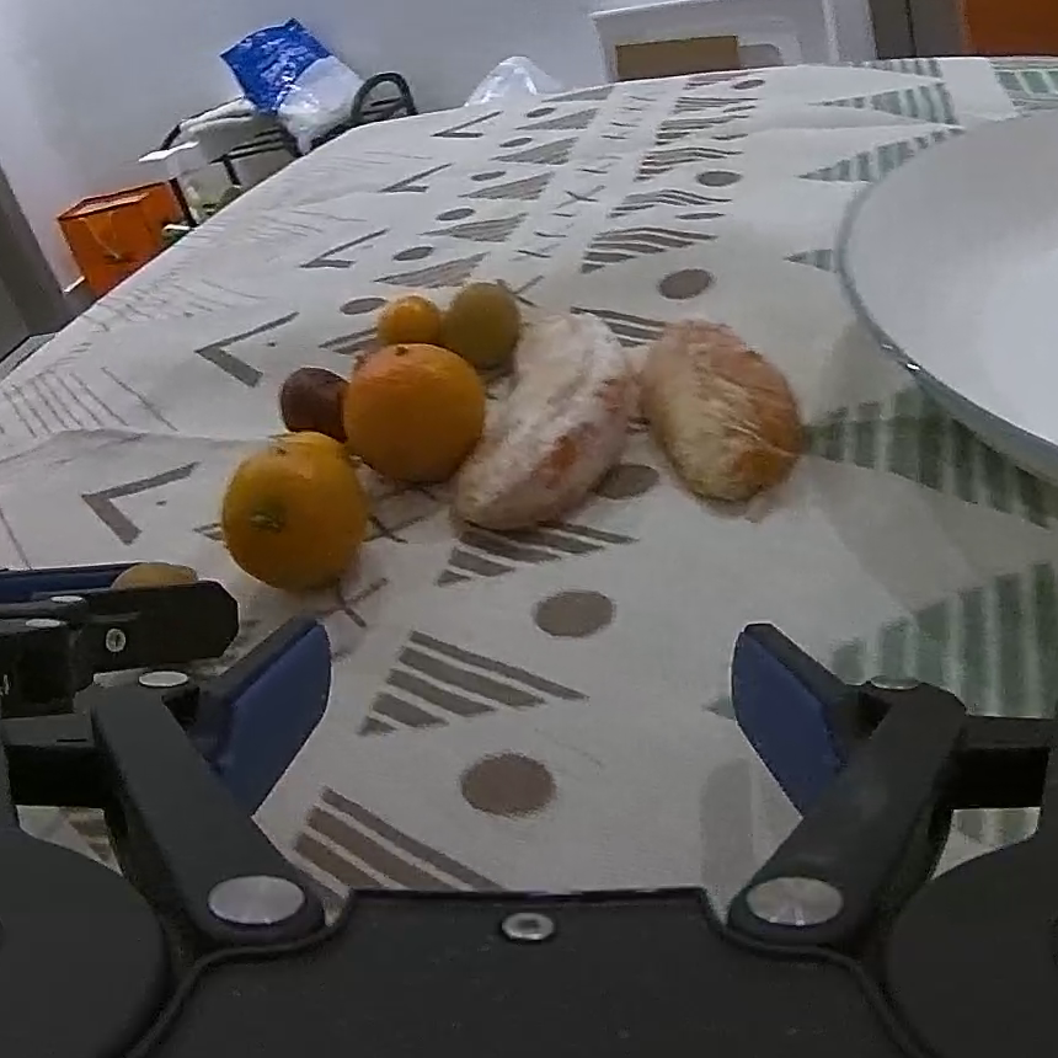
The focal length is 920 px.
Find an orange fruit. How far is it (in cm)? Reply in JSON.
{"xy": [416, 406], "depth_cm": 25.0}
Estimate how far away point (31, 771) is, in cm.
7.7
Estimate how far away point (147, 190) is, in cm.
231.5
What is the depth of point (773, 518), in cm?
21.2
